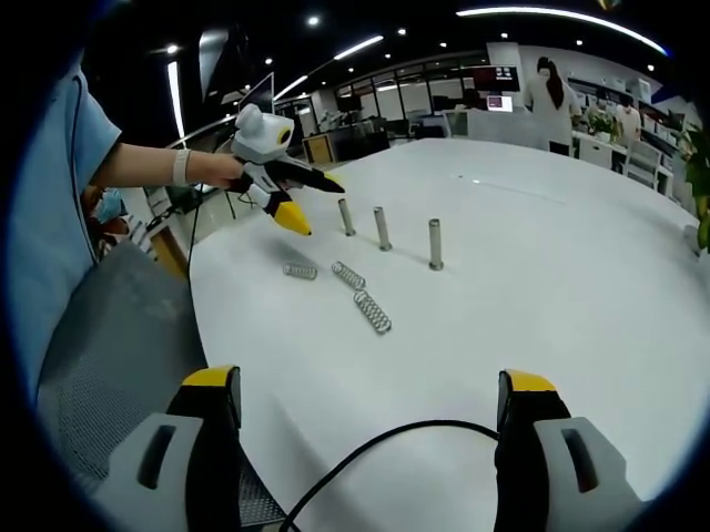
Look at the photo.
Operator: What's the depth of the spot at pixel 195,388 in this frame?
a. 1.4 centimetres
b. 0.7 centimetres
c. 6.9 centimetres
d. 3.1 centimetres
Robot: c. 6.9 centimetres
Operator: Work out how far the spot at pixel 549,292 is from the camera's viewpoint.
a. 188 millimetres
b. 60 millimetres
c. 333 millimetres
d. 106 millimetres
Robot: a. 188 millimetres
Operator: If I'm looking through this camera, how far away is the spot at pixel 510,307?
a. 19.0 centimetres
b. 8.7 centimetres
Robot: a. 19.0 centimetres
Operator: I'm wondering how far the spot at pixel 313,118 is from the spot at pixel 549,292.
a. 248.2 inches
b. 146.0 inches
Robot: a. 248.2 inches
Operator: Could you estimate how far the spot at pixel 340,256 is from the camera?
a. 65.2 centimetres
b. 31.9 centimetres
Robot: b. 31.9 centimetres
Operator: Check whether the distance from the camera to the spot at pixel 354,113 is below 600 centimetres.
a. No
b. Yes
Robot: b. Yes
